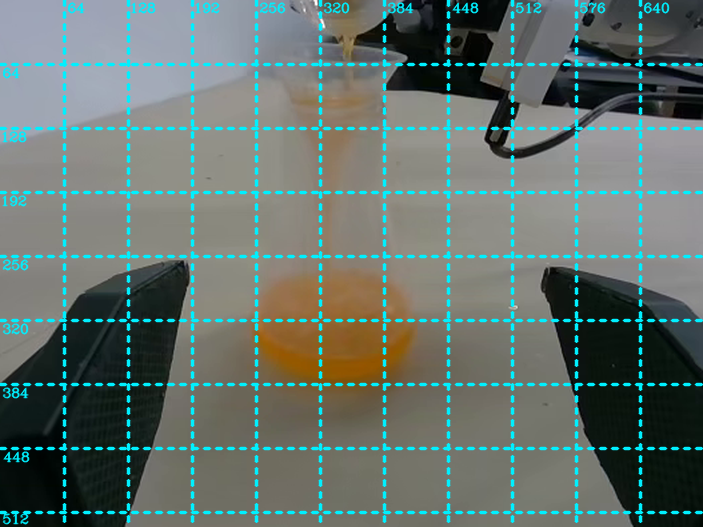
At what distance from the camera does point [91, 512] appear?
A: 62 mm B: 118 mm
A
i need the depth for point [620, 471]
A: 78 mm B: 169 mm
A
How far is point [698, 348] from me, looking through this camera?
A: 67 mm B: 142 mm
A
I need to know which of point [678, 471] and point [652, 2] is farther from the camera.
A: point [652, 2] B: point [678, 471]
A
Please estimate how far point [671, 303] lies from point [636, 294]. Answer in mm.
5 mm
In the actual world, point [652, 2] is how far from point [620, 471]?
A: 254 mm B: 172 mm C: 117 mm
A
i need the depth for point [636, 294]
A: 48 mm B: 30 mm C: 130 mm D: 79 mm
D
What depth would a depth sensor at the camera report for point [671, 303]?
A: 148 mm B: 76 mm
B
